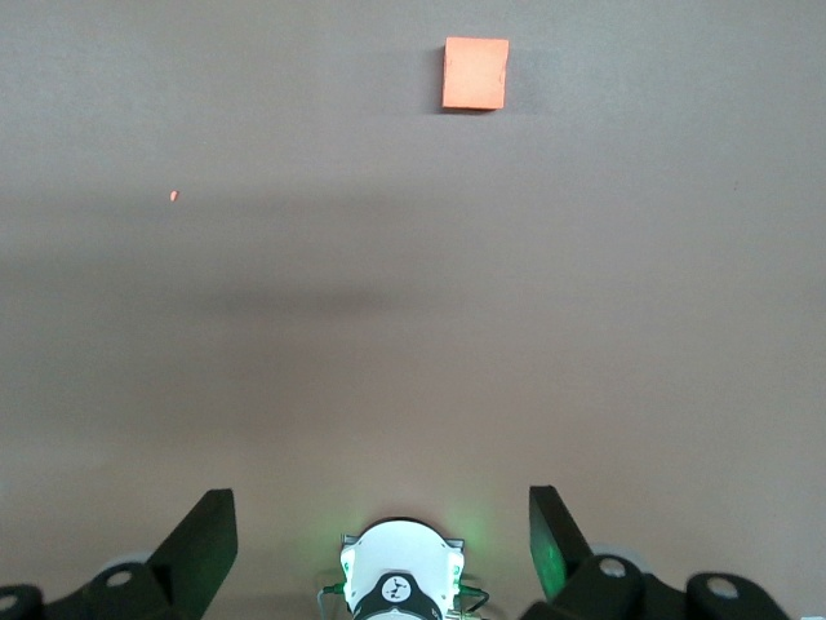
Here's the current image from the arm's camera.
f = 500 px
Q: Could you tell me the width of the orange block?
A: 65 millimeters
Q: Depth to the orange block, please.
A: 509 millimeters
